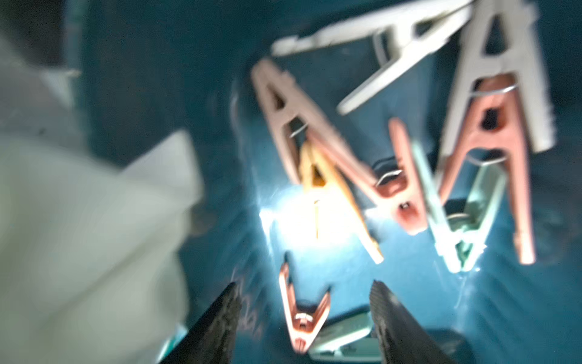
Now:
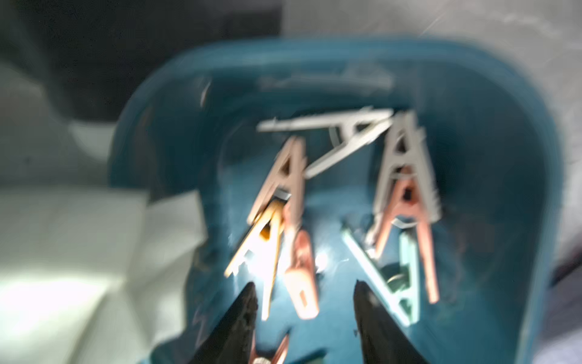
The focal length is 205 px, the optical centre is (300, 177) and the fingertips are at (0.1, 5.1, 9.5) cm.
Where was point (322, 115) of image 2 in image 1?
[361, 17]
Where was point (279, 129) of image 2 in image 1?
[301, 50]
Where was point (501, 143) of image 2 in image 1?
out of view
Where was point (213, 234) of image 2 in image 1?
[238, 194]
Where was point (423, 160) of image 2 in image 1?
[532, 57]
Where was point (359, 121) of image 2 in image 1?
[421, 17]
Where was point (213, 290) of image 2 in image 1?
[247, 251]
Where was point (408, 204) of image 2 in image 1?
[491, 132]
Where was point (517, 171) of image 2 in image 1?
out of view
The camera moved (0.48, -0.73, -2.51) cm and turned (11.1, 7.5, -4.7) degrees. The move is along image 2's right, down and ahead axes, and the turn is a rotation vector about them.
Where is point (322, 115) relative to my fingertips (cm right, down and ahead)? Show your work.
Match in image 1: (361, 17)
Lens distortion: small
Corrected for the turn = (361, 17) rotated by (-11.1, -7.5, 4.7) degrees = (337, 80)
Disparity in y = 80 - 115 = -35 px
Pixels from centre = 80 - 177 = -97 px
Depth = (focal length · move down - pixels from centre · move ahead) / disparity = (205 · (-0.73) - (-97) · (-2.51)) / (-35) = (-149.65 - 243.47) / (-35) = -393.12 / (-35) = 11.2 cm
Right of the camera ≈ 1.2 cm
Down from the camera ≈ -3.2 cm
From the fingertips = (right, down, depth) - fingertips = (1.2, -3.2, 11.2) - (0.1, 5.1, 9.5) = (1.1, -8.3, 1.7) cm
Between the fingers? no
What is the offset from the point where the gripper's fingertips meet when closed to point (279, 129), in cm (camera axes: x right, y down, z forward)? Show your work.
Match in image 1: (301, 50)
Lens distortion: small, but non-square pixels can throw off triangulation
Depth ≈ 13.0 cm
Right of the camera ≈ -1.3 cm
Down from the camera ≈ -2.8 cm
From the fingertips = (right, down, depth) - fingertips = (-1.3, -2.8, 13.0) - (0.1, 5.1, 9.5) = (-1.4, -7.9, 3.5) cm
Between the fingers? no
